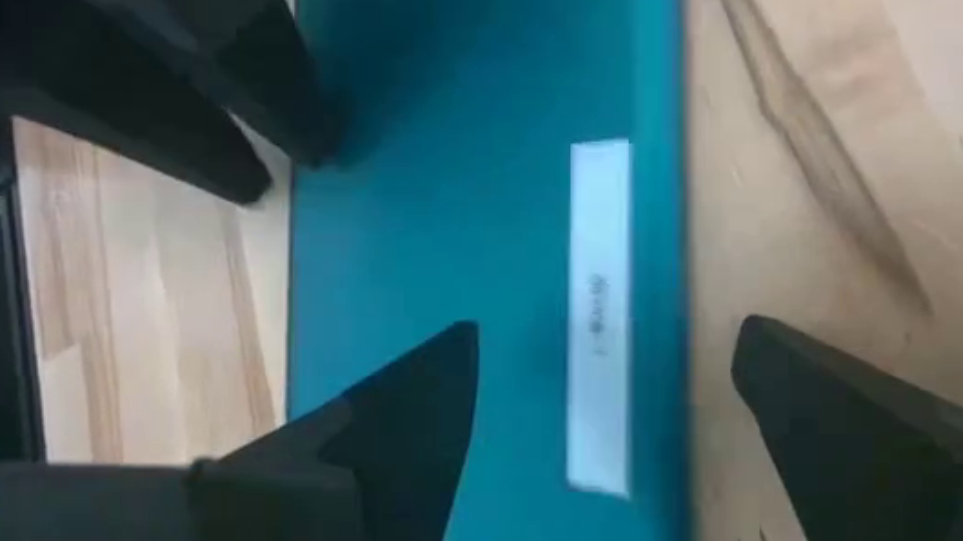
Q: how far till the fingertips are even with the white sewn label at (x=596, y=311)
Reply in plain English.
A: For the fingertips to be even with the white sewn label at (x=596, y=311), the arm must advance 0.8 centimetres.
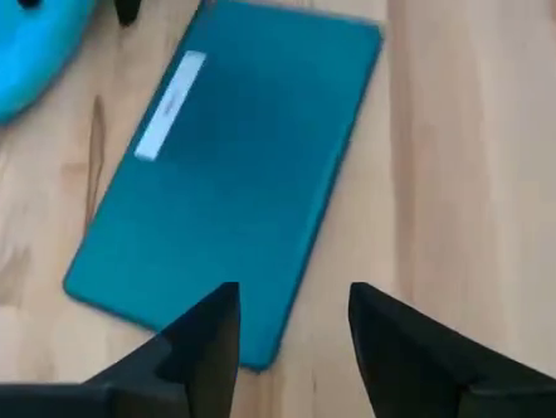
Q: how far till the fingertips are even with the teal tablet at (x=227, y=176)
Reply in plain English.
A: For the fingertips to be even with the teal tablet at (x=227, y=176), the arm must advance 10.7 centimetres.
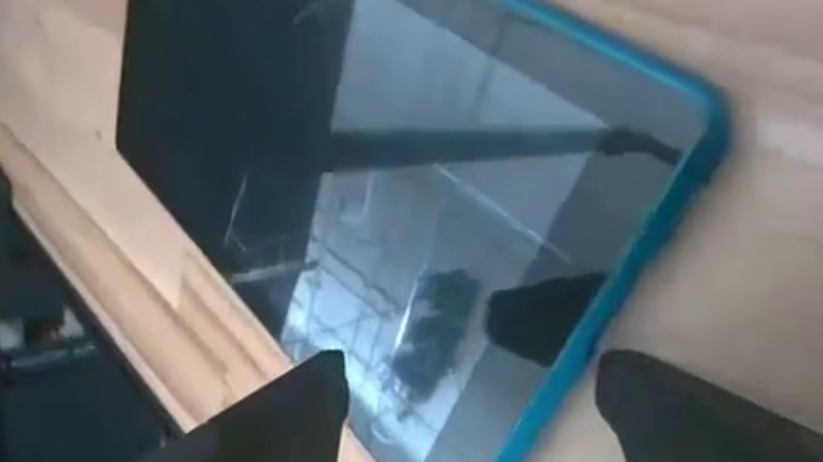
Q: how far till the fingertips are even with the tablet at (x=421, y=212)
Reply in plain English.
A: For the fingertips to be even with the tablet at (x=421, y=212), the arm must advance 3.4 centimetres.
